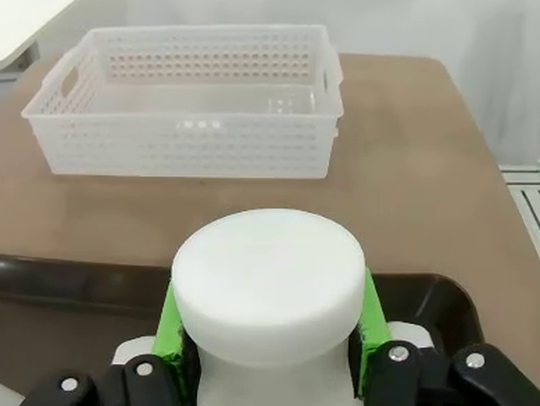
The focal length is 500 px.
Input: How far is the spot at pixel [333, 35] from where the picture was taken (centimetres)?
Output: I'd estimate 142.5 centimetres.
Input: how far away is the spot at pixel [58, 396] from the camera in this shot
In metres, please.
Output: Its depth is about 0.097 metres.
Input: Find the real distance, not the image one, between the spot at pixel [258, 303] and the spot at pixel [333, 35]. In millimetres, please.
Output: I get 1426 millimetres.
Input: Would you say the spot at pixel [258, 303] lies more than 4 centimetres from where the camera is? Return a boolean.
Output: true
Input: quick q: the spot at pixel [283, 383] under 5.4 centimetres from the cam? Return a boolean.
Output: false
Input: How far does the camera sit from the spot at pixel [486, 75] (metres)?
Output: Close to 1.492 metres.
